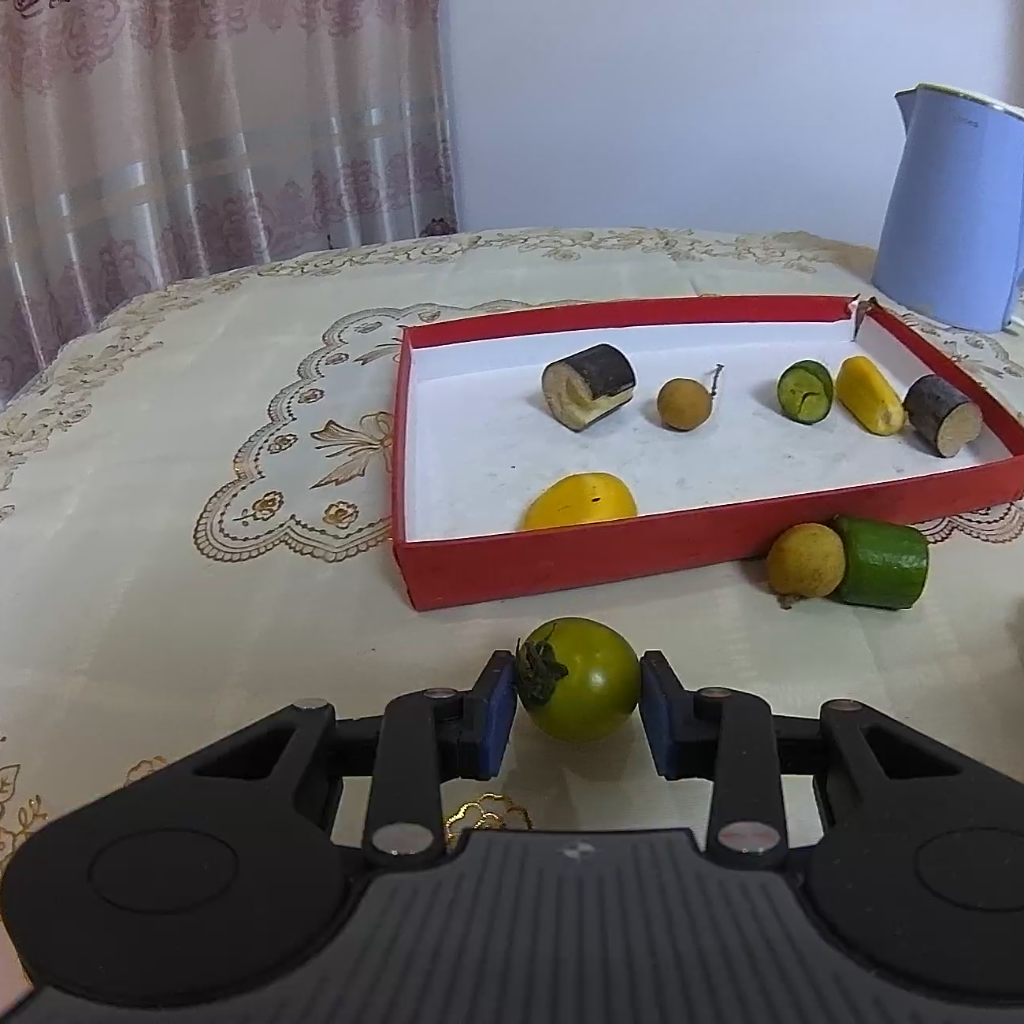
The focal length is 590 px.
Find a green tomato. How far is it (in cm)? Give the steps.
Position in the image: (580, 678)
Endpoints: (578, 617), (578, 743)
Apparent size = 743 − 617 = 126 px
Physical size ≈ 3.1 cm
Distance = focal length × physical size / apparent size = 590 × 3.1 / 126 = 14.5 cm
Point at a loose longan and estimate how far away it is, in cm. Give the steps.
Position in the image: (805, 558)
Endpoints: (805, 523), (805, 599)
Apparent size = 599 − 523 = 76 px
Physical size ≈ 2.8 cm
Distance = focal length × physical size / apparent size = 590 × 2.8 / 76 = 21.7 cm
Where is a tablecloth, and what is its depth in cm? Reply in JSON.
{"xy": [189, 552], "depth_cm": 23.6}
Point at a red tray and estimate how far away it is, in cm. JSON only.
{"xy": [583, 556], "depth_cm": 20.5}
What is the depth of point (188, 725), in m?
0.169
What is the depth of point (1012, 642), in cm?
19.5
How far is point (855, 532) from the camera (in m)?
0.204
